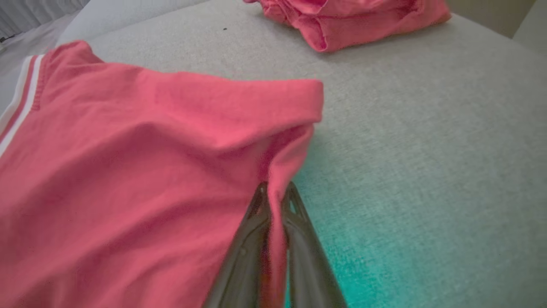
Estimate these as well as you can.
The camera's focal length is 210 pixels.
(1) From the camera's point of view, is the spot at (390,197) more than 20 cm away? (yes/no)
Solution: no
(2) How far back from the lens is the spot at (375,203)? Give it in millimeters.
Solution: 111 mm
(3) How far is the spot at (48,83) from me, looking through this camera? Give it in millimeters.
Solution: 144 mm
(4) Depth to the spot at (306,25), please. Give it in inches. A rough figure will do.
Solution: 7 in
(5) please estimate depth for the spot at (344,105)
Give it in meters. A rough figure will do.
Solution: 0.15 m
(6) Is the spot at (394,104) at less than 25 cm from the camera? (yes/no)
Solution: yes
